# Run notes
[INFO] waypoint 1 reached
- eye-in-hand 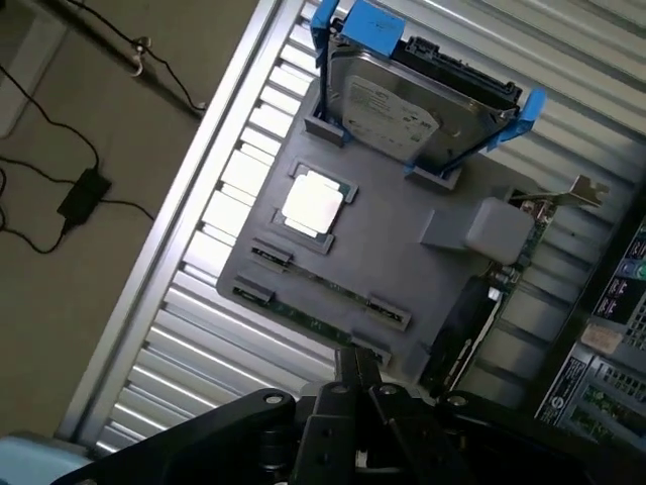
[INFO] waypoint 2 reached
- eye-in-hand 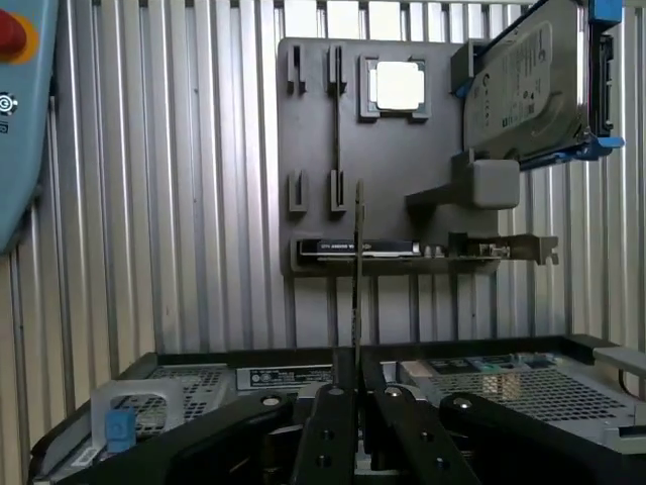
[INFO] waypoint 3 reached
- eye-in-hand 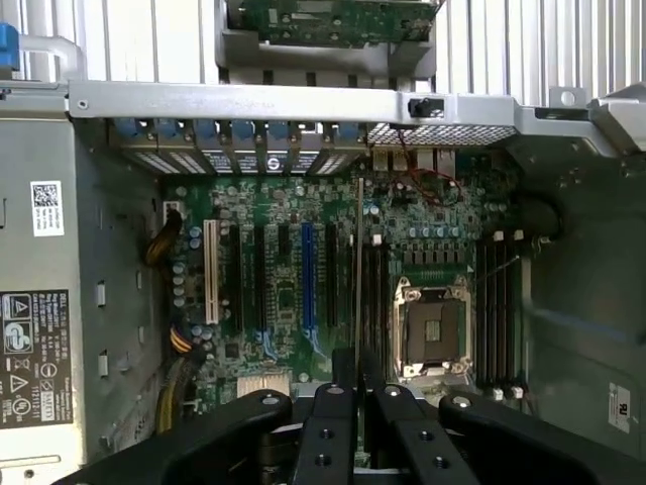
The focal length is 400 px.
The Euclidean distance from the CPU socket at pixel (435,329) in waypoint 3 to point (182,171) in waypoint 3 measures 10.3 inches.
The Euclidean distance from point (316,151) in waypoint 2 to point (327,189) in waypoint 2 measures 1.4 inches.
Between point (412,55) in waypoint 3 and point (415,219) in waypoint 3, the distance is 5.9 inches.
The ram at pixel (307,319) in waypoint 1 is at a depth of 13.6 inches.
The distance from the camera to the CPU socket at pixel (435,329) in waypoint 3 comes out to 14.6 inches.
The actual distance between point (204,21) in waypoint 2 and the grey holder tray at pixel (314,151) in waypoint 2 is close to 6.1 inches.
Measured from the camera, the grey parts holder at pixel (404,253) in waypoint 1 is 13.5 inches away.
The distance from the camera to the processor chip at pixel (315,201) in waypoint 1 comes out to 12.9 inches.
